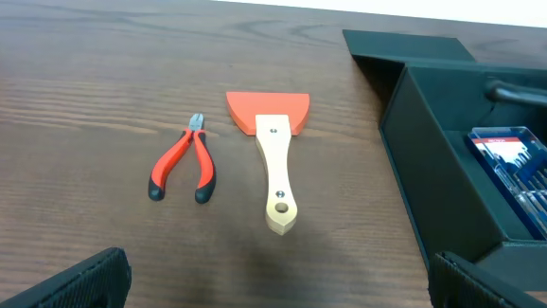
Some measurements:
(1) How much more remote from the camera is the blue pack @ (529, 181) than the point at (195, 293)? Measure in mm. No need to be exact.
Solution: 74
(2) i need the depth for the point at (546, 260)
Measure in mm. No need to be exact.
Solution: 179
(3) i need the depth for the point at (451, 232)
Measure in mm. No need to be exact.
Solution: 206
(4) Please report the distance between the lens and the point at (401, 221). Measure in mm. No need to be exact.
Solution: 260
